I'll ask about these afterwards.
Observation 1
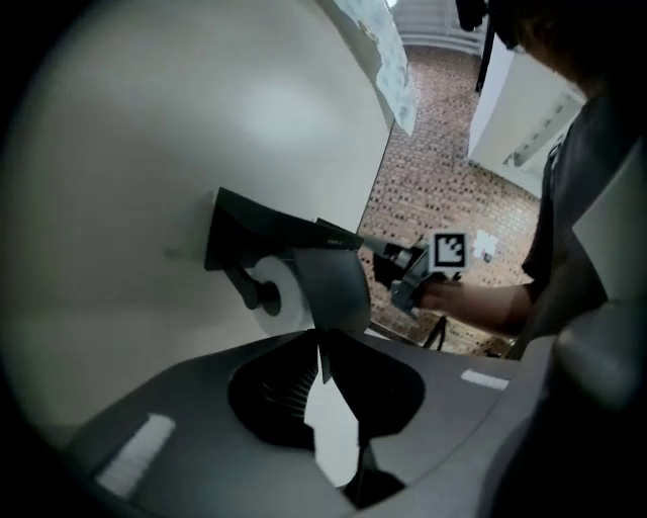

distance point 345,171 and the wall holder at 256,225 Roughly 11 in.
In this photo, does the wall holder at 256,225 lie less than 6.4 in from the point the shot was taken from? yep
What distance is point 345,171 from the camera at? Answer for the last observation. Roughly 12 in from the viewpoint.
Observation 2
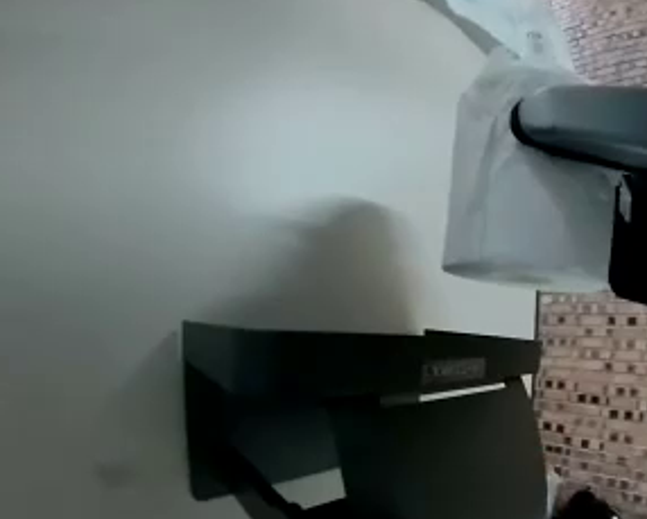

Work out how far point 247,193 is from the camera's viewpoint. The camera is 8 in from point 247,193.
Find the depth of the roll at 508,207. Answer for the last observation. Around 6 in.
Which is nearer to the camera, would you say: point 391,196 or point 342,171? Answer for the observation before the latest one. Point 342,171 is the nearer one.
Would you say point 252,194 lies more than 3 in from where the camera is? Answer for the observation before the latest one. yep
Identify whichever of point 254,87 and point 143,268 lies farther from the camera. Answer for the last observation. Looks like point 254,87.
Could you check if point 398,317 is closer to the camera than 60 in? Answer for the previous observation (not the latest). nope
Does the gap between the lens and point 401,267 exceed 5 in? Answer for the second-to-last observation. yep
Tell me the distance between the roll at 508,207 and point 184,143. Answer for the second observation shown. About 7 in.
